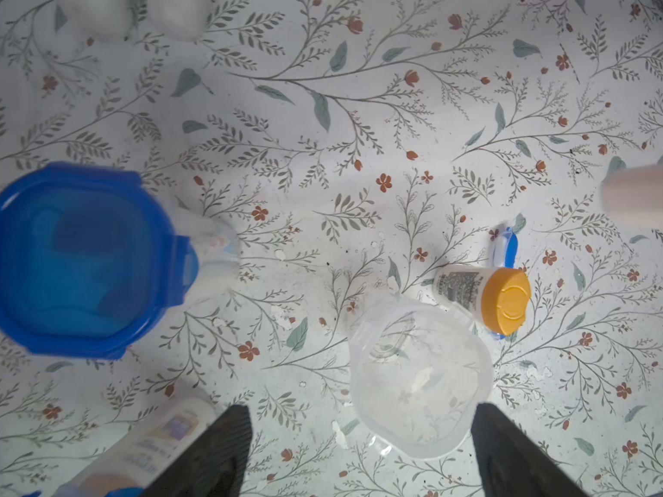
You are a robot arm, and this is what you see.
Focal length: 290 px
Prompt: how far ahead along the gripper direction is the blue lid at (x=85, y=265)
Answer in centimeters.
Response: 6.0 cm.

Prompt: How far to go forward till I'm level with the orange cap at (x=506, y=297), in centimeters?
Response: 9.7 cm.

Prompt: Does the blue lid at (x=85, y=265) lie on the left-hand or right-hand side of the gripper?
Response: Left.

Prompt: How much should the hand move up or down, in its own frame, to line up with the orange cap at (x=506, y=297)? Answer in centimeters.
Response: 2.1 cm down.

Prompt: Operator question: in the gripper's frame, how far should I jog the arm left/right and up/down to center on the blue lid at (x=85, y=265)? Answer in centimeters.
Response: 13.6 cm left; 2.2 cm up.

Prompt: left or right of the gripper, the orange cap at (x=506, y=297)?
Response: Right.

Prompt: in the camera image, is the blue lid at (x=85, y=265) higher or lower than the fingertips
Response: Higher.

